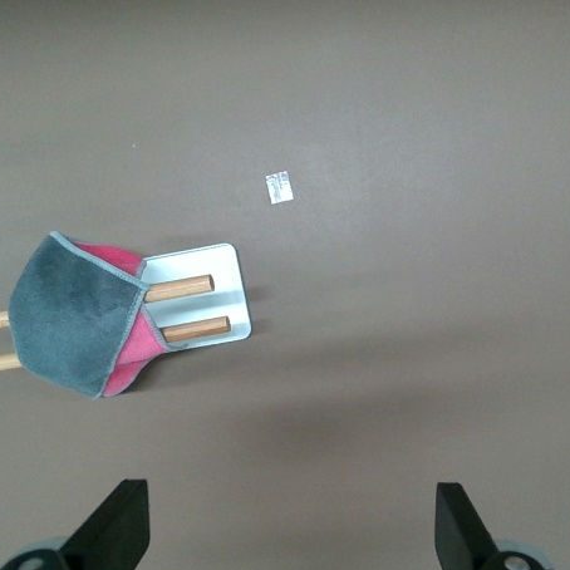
If the gripper were to line up with the grey cloth at pixel (74,306), would it shift left or right? Return JSON.
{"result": "left"}
If the gripper were to line up with the small white tray at pixel (216,260), would it shift left or right? Return JSON.
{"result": "left"}
Find how much the small white tray at pixel (216,260) is above or below the end effector axis, per the wrist camera. (in cm) Return JSON. Count down as positive.
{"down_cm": -8.0}
If the end effector travels 60cm straight along where it's pointed, does it stop short of the small white tray at pixel (216,260)? Return JSON.
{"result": false}
depth of the grey cloth at pixel (74,306)
(in cm) Return JSON.
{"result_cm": 40.9}
